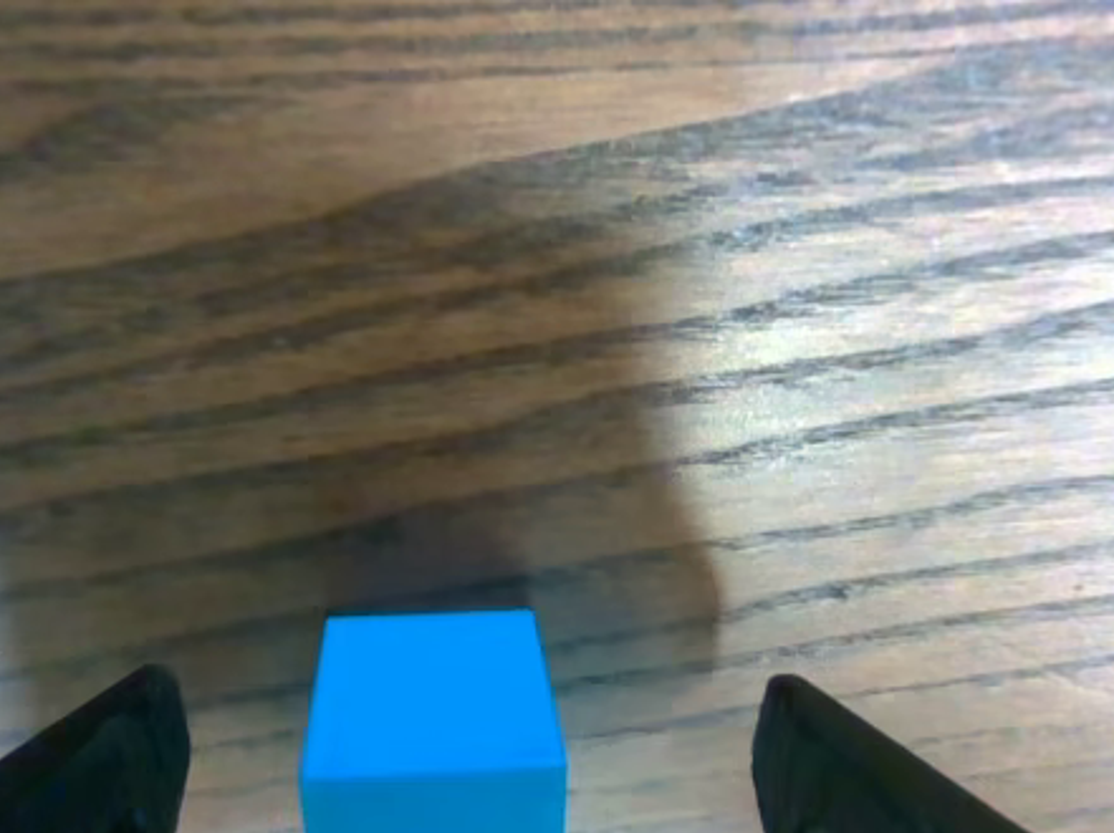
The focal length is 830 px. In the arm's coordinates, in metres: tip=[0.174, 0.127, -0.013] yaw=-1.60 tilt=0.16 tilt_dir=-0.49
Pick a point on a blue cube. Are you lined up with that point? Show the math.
Blue cube: at (430, 740)
Where the gripper would land: (468, 716)
Error right in the picture ≈ -0.004 m
Error up in the picture ≈ 0.013 m (measured parallel to the ground, though from here the point appears below the landing spot)
Picture right, in the arm's axes = (cos(yaw), sin(yaw)) = (cos(-1.60), sin(-1.60)) = (-0.029, -1.000)
Picture up, in the arm's axes = (-sin(yaw), cos(yaw)) = (1.000, -0.029)
Move = error right × picture right + error up × picture up = -0.004 × (-0.029, -1.000) + 0.013 × (1.000, -0.029) = (0.013, 0.004) m
Target = tip + move = (0.174, 0.127) + (0.013, 0.004) = (0.187, 0.131) m
Distance to move = √(0.013² + 0.004²) = 0.014 m
Lined up (within 0.02 m)? 0.014 < 0.02, so yes
